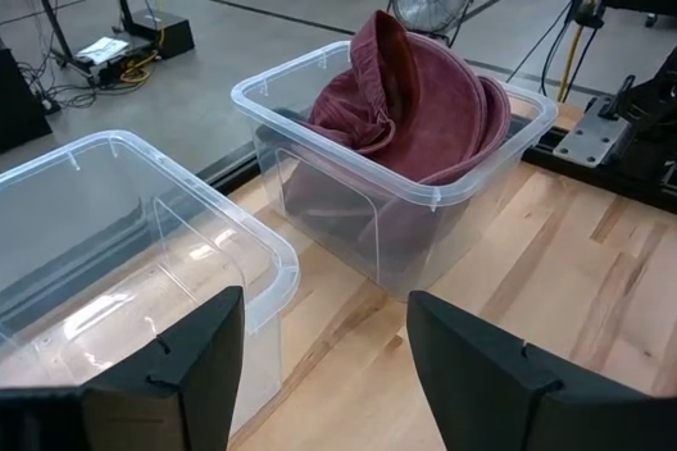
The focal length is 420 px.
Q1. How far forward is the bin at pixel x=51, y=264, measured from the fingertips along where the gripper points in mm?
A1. around 260 mm

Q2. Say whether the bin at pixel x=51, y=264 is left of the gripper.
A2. yes

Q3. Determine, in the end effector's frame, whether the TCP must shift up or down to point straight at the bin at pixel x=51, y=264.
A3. down

